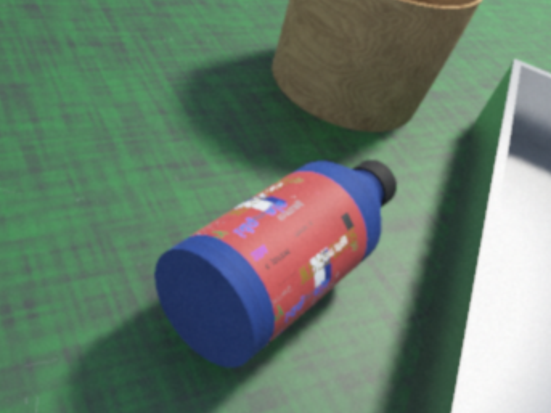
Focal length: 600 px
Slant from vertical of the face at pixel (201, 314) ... 0°
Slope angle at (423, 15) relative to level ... 90°
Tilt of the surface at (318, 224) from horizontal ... 22°
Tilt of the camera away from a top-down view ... 49°
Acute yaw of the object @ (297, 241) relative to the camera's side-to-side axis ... 50°
